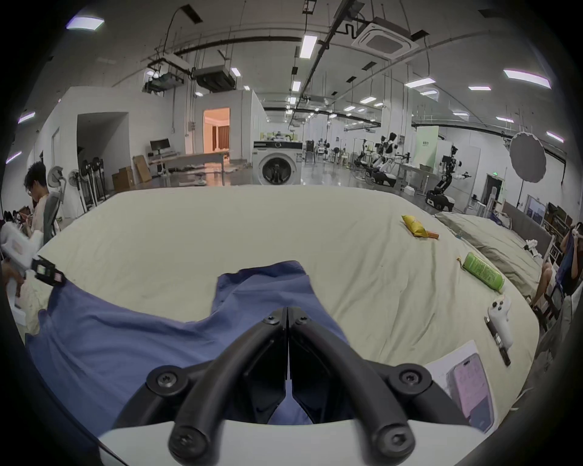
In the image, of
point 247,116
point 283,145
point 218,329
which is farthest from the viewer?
point 247,116

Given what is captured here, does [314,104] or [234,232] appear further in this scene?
[314,104]

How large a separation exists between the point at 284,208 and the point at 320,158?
25.179 ft

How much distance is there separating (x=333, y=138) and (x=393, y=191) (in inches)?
186.07

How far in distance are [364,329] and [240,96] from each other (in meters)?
7.487

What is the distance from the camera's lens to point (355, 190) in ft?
3.074

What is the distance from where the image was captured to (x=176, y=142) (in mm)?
4909

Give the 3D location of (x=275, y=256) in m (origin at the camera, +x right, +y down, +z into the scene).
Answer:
(-0.035, 0.049, 0.369)

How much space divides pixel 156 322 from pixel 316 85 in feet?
32.613

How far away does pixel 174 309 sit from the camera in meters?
0.225

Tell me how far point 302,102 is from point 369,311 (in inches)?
358.31

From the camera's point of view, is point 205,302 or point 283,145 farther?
point 283,145

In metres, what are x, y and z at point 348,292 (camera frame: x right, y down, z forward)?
(0.101, 0.106, 0.285)

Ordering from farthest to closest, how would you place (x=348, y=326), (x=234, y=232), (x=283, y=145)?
(x=283, y=145), (x=234, y=232), (x=348, y=326)

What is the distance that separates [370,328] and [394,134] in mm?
5309

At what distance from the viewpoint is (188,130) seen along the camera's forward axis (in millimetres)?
4990

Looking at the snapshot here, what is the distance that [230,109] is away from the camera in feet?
17.250

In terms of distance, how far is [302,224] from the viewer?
50.9cm

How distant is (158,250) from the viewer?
0.351 m

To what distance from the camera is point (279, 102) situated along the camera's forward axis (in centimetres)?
691.6

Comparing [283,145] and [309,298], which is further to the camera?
[283,145]

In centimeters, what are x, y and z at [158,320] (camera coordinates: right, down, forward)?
(-20.0, 13.1, 18.6)

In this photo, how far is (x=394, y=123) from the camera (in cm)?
502.9
